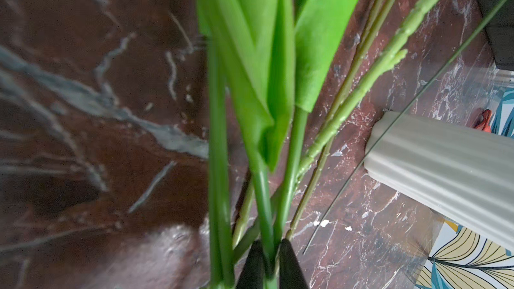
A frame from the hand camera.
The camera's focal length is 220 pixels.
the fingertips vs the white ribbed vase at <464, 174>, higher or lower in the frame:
lower
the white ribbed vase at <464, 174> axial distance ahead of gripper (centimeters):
4
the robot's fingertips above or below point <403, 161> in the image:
below
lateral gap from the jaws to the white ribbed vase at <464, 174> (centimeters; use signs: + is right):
+11
